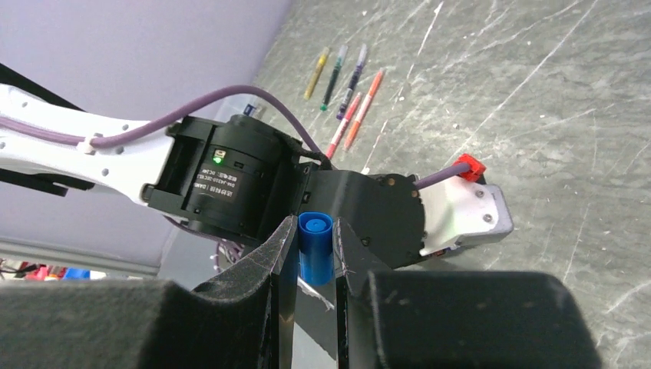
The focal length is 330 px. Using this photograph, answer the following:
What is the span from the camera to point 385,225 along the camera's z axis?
0.208 metres

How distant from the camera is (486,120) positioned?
0.410 metres

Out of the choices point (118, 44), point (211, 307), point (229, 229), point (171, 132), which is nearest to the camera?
point (211, 307)

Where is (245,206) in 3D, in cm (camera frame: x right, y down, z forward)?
(-5.3, 1.4, 20.6)

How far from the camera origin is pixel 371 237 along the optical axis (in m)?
0.203

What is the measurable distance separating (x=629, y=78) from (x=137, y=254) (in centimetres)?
96.9

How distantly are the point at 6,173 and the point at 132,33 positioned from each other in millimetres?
562

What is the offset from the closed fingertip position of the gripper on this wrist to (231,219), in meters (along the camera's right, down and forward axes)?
(-0.055, 0.004, 0.054)

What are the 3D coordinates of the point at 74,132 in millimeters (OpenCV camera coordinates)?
(-178, -35, 229)

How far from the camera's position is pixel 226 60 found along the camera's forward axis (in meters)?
0.853

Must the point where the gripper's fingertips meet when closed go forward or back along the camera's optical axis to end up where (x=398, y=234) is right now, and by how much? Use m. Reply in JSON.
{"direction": "forward", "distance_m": 0.064}

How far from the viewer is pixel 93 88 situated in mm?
692

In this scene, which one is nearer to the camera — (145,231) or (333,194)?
(333,194)

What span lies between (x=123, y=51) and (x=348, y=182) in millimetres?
739

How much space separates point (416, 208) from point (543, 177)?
0.210m

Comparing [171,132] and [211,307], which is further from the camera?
[171,132]

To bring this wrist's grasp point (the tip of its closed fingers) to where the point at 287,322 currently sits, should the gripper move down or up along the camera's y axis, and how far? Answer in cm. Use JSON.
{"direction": "down", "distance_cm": 2.2}

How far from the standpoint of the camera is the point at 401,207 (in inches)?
8.35

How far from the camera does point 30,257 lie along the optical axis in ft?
2.197

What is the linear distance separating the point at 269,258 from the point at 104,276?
0.890 m

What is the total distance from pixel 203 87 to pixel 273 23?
0.266 m

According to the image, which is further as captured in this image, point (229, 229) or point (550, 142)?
point (550, 142)

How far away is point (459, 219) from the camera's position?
0.255 m

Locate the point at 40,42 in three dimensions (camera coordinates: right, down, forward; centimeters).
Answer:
(-55.0, -26.5, 62.3)

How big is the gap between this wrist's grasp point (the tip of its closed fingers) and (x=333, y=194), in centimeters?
5.6

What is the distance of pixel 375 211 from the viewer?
0.664 ft

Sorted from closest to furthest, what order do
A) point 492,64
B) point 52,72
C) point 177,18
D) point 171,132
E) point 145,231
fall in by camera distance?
point 171,132
point 492,64
point 52,72
point 177,18
point 145,231
